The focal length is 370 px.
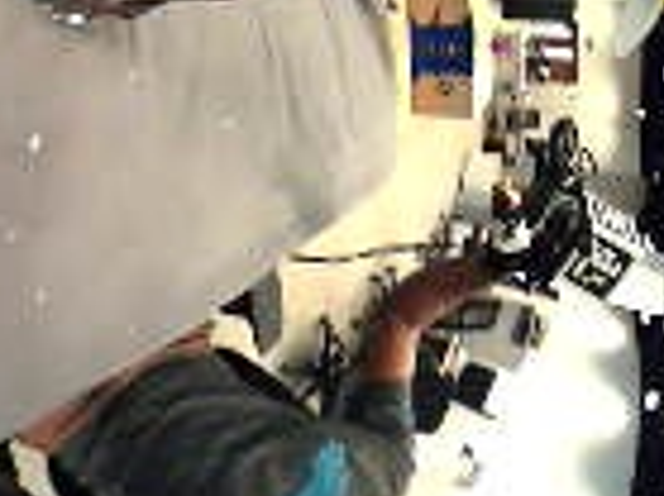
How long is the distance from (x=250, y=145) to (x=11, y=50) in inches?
11.62

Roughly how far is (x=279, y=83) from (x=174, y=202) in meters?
0.247

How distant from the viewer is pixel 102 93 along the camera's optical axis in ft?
0.842

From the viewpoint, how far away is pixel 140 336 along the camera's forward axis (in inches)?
12.92

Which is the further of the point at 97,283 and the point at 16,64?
the point at 97,283

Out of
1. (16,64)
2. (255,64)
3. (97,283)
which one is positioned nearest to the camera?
(16,64)

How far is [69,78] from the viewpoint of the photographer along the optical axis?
0.227 meters

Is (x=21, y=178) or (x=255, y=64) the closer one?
(x=21, y=178)

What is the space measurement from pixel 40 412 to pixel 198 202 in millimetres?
256

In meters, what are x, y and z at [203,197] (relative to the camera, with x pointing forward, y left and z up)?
(0.377, 0.131, 0.050)

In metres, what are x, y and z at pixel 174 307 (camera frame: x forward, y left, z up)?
(0.359, 0.150, -0.065)

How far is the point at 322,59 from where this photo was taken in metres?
0.588

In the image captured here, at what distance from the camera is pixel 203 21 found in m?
0.354

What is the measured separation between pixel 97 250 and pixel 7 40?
0.646ft

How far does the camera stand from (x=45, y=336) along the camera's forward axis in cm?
24.4

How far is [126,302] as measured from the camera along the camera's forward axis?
30.9 cm

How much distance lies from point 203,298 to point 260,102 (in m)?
0.251

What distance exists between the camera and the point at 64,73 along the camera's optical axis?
221mm

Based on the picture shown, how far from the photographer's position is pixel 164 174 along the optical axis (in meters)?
0.330

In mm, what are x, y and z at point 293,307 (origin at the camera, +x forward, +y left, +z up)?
(2382, 217, -362)

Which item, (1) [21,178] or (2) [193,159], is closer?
(1) [21,178]

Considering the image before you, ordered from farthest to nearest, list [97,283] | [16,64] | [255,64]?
[255,64] > [97,283] > [16,64]

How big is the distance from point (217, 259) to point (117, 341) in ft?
0.465
